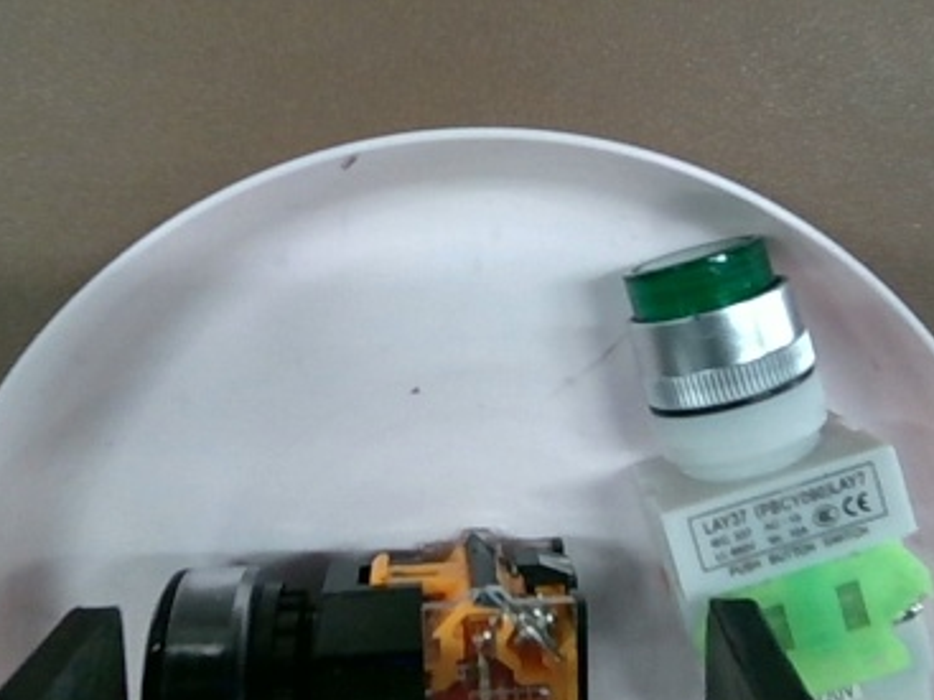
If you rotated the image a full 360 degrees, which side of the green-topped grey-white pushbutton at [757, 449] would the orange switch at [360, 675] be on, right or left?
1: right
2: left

2: left

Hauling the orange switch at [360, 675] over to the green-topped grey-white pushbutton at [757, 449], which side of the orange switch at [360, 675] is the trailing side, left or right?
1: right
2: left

2: left

